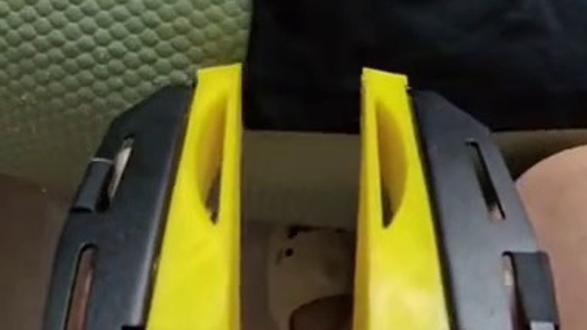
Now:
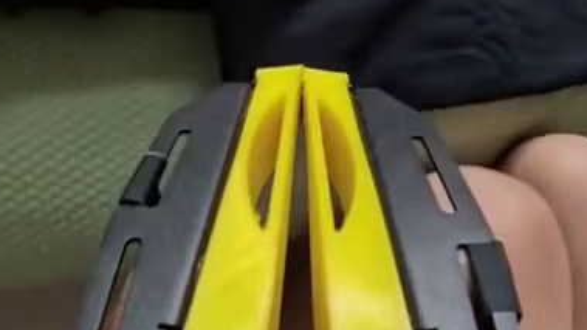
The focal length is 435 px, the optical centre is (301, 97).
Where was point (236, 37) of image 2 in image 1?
out of view
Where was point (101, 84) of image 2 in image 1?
out of view
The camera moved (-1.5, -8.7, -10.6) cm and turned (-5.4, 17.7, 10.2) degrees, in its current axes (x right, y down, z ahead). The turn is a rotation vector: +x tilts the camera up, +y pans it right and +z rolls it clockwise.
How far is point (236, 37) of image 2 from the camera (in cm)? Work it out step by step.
Match in image 1: out of view, so can't triangulate
Depth by eye ≈ 29.9 cm
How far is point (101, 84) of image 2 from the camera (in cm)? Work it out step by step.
Match in image 1: out of view, so can't triangulate
Depth by eye ≈ 26.6 cm
